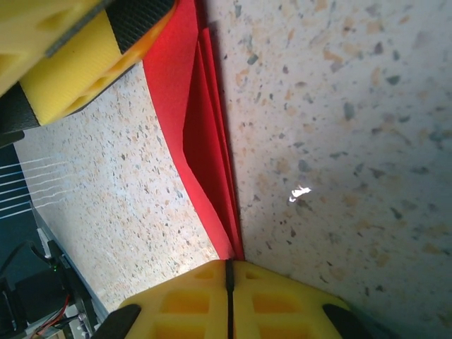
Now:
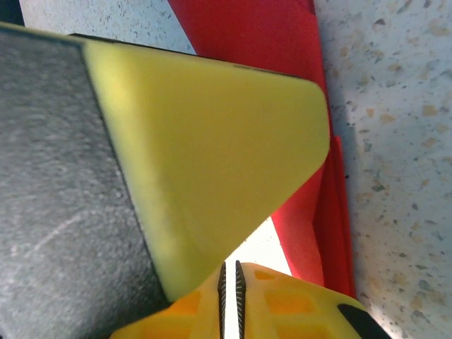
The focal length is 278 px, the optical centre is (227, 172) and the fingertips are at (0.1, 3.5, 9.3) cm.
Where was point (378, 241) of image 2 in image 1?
[260, 127]
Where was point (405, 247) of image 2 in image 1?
[283, 125]
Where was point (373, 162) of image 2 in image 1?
[245, 27]
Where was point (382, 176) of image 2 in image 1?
[254, 44]
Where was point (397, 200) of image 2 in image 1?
[270, 69]
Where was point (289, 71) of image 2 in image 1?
out of view
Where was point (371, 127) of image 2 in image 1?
out of view
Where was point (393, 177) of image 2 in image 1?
[263, 40]
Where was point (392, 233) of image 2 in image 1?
[270, 112]
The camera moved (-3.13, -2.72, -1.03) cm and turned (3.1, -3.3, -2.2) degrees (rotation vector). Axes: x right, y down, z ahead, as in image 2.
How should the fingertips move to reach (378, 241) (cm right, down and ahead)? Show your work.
Same point in image 1: (260, 127)
Lens distortion: small
With the camera's turn undone = (260, 127) rotated by (-3.1, 3.3, 2.2) degrees = (277, 144)
Shift in x = 277 - 378 = -101 px
Pixels from centre = 277 - 227 = 50 px
Depth = (focal length * move right - pixels from centre * move ahead) / shift = (278 * (-3.13) - 50 * (-1.03)) / (-101) = (-870.14 - (-51.5)) / (-101) = -818.64 / (-101) = 8.1 cm
Right of the camera = (x - centre x) * depth / focal length = (378 - 227) * 8.1 / 278 = 4.4 cm
Down from the camera = (y - centre y) * depth / focal length = (241 - 172) * 8.1 / 278 = 2.0 cm
Offset = (right, down, depth) - fingertips = (4.4, 2.0, 8.1) - (0.1, 3.5, 9.3) = (4.3, -1.5, -1.2) cm
Would the fingertips close on that exact spot? maybe
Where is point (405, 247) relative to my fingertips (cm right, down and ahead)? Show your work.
Same point in image 1: (283, 125)
Lens distortion: small
With the camera's turn undone = (283, 125) rotated by (-3.1, 3.3, 2.2) degrees = (301, 142)
Shift in y = 142 - 247 = -105 px
Pixels from centre = 142 - 172 = -30 px
Depth = (focal length * move down - pixels from centre * move ahead) / shift = (278 * (-2.72) - (-30) * (-1.03)) / (-105) = (-756.16 - 30.9) / (-105) = -787.06 / (-105) = 7.5 cm
Right of the camera = (x - centre x) * depth / focal length = (405 - 227) * 7.5 / 278 = 4.8 cm
Down from the camera = (y - centre y) * depth / focal length = (247 - 172) * 7.5 / 278 = 2.0 cm
Offset = (right, down, depth) - fingertips = (4.8, 2.0, 7.5) - (0.1, 3.5, 9.3) = (4.7, -1.5, -1.8) cm
Would the fingertips close on that exact spot? no
